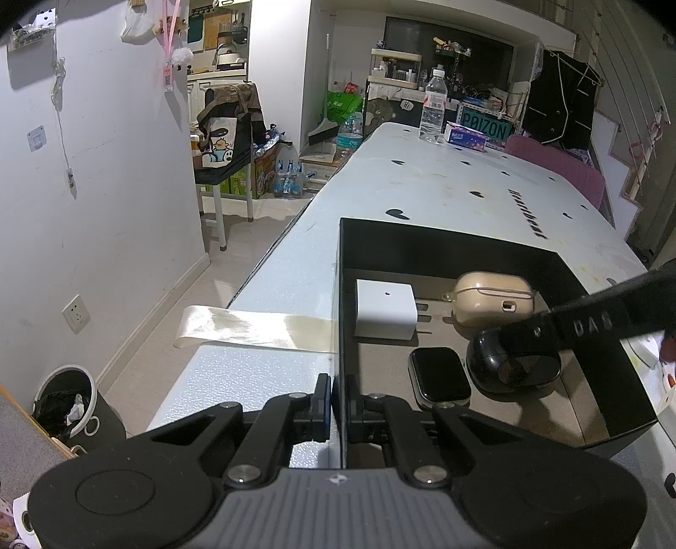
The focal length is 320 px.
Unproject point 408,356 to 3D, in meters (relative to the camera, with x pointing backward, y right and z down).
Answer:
(-0.215, 0.050, 0.034)

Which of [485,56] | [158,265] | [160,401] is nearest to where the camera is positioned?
[160,401]

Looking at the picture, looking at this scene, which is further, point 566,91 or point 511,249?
point 566,91

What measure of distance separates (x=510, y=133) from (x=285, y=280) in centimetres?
198.6

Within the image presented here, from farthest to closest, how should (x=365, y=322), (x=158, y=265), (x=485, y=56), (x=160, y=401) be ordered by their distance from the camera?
(x=485, y=56) → (x=158, y=265) → (x=160, y=401) → (x=365, y=322)

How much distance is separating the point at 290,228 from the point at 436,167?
416 mm

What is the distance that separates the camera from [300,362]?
0.668 feet

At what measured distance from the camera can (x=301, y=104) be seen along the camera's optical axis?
5.734 ft

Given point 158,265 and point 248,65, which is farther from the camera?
point 248,65

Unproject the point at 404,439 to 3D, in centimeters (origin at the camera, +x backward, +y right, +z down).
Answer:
(-7.3, 1.7, 3.3)

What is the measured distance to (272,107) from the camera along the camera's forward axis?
179.5 cm

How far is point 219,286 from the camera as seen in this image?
1.34 m

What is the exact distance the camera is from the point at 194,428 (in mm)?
77

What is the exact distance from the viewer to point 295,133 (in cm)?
189.7

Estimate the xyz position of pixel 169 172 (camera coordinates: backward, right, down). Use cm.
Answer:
(-97.8, -62.6, -50.5)

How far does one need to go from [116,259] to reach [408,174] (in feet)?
3.03

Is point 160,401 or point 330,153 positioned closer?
point 160,401

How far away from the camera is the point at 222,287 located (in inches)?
53.01

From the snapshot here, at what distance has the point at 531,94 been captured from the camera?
4.156 feet

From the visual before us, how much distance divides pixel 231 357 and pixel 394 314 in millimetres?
113

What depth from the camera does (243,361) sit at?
0.20 meters

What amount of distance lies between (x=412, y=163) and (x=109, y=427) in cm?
101.9

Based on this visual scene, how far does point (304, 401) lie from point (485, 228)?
388mm
